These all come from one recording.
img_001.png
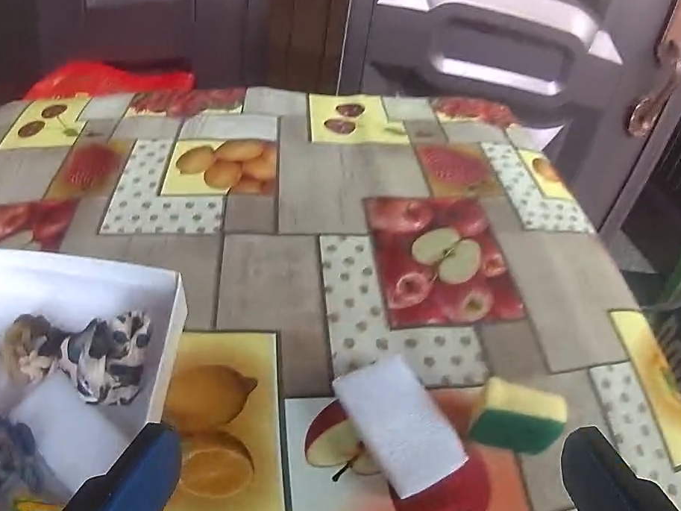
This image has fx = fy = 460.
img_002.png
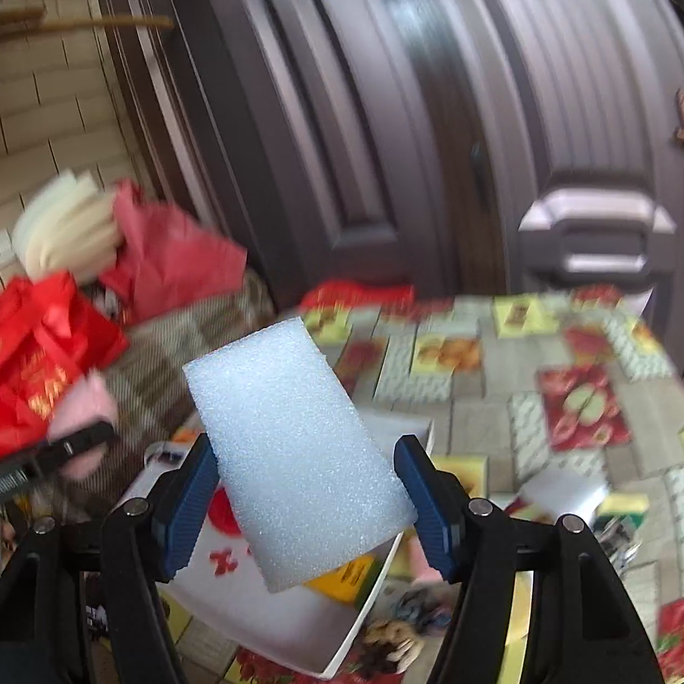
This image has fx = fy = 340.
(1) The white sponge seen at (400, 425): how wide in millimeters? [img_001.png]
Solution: Around 51 mm, I'd say.
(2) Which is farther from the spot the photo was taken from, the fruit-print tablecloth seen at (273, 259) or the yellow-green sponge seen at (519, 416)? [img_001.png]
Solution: Probably the fruit-print tablecloth.
